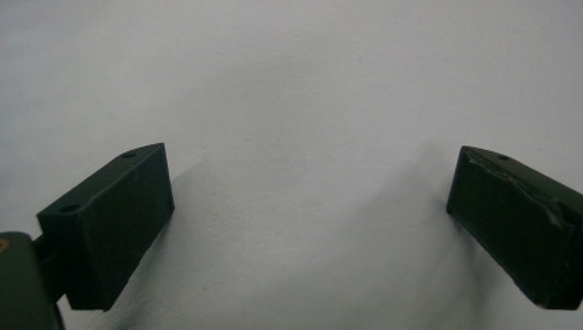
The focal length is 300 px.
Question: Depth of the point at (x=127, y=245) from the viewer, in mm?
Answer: 67 mm

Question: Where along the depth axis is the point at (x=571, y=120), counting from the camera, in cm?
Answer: 11.6 cm

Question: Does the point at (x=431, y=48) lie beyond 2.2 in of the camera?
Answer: yes

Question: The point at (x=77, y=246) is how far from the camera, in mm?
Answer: 55 mm

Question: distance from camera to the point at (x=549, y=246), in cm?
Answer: 5.7 cm

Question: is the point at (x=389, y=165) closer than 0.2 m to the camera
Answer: yes

